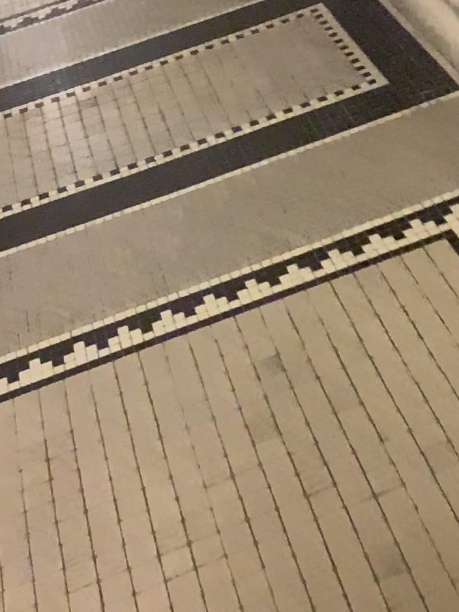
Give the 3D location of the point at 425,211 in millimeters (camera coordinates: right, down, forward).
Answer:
(357, -172, 1871)

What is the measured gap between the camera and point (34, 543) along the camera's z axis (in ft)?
5.07

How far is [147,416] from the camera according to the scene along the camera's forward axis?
1673 mm

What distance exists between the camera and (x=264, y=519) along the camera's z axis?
1463 millimetres

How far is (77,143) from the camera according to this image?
7.86 ft

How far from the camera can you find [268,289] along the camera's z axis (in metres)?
1.83

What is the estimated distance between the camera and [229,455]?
1.57 metres

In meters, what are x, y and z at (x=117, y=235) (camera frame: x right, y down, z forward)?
(-0.22, -0.14, 2.08)

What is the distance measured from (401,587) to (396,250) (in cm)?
68

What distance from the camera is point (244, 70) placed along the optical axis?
246cm

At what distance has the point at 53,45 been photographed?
9.29ft

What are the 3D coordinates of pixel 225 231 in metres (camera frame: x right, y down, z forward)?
(-0.01, -0.14, 2.00)

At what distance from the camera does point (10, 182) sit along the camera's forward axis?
92.3 inches
